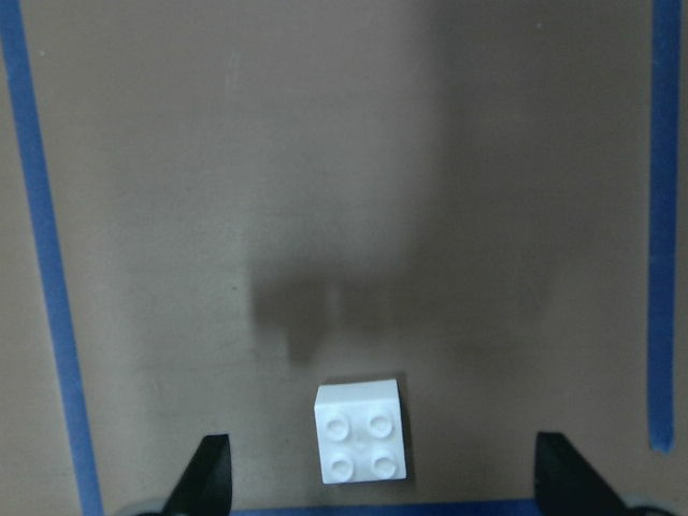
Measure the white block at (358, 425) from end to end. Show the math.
True size ≈ 3.5 cm
Opposite edges: (355, 384), (364, 481)
Size in pixels = √((364 - 355)² + (481 - 384)²) = 97 px
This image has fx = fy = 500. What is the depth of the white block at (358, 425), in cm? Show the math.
Distance = focal length × true size / size in pixels = 500 × 3.5 / 97 = 18.0 cm
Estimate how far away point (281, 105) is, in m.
0.178
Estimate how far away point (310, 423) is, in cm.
19.8
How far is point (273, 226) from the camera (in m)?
0.186
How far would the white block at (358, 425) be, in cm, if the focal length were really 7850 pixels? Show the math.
Distance = focal length × true size / size in pixels = 7850 × 3.5 / 97 = 283.2 cm
